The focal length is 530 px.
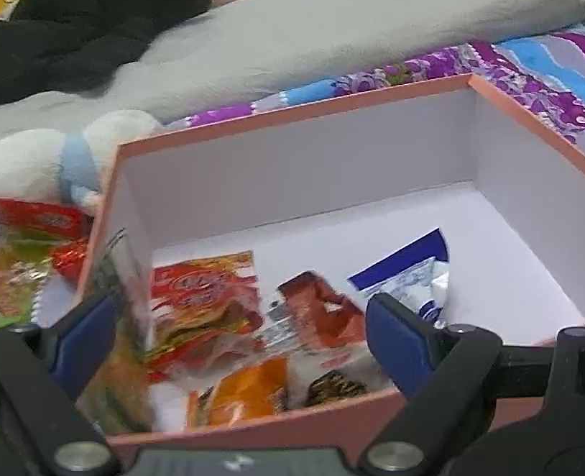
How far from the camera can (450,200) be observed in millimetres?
508

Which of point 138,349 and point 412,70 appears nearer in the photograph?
point 138,349

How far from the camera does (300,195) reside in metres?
0.508

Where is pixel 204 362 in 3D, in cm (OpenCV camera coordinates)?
(-6.1, 8.9, 36.9)

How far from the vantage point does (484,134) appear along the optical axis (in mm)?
468

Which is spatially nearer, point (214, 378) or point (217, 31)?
point (214, 378)

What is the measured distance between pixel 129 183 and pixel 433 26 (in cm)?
53.9

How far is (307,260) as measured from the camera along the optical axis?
0.473 m

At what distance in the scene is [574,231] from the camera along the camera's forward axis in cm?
35.6

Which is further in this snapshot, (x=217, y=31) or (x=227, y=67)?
(x=217, y=31)

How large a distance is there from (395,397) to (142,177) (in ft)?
1.099

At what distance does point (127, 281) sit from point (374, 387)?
0.660ft

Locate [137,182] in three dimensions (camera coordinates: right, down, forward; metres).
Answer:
(-0.140, -0.049, 0.470)

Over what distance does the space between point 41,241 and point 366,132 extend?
1.172ft

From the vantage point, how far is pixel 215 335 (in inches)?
14.87

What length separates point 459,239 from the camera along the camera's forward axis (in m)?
0.463

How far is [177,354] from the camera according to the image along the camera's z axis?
1.224 ft

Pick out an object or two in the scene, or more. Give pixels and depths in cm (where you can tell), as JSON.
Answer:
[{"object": "clear wrapper", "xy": [131, 339]}, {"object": "dark red packet", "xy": [323, 316], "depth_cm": 36.3}, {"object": "blue-and-white packet", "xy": [412, 280], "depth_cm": 37.4}, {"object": "red-and-yellow packet", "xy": [208, 298], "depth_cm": 42.4}]
